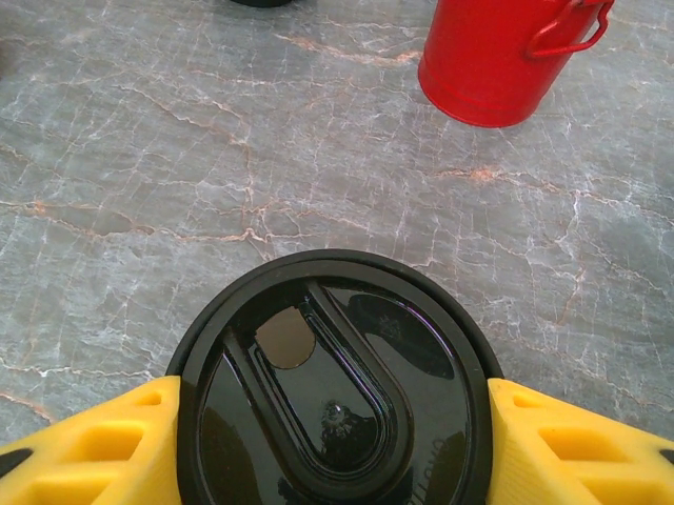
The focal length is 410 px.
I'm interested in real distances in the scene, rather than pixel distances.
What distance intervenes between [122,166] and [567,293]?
0.903 feet

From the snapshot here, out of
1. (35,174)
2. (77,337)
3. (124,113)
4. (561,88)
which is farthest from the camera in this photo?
(561,88)

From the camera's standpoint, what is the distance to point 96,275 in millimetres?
222

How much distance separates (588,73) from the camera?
12.24 inches

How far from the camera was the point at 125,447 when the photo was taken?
6.4 centimetres

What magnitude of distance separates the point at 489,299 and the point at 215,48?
0.843 feet

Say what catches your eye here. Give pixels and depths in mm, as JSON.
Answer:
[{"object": "takeout coffee", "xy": [317, 315], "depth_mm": 102}, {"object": "small red bucket", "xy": [503, 58], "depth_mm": 231}]

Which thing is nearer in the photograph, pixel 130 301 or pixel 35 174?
pixel 130 301

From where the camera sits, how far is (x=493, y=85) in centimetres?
25.1

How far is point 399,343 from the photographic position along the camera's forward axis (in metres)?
0.098

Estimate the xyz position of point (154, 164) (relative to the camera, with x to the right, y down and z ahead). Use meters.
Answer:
(-0.116, -0.053, 0.255)

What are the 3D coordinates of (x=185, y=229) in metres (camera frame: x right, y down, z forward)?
(-0.090, -0.011, 0.237)

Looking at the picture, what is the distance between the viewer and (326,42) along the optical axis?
30.9 centimetres

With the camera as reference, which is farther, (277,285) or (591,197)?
(591,197)

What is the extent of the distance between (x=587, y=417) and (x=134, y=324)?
20.6cm

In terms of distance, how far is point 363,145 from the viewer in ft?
0.885

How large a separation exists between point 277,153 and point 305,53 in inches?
3.68

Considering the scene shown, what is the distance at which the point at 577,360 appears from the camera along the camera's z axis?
218mm
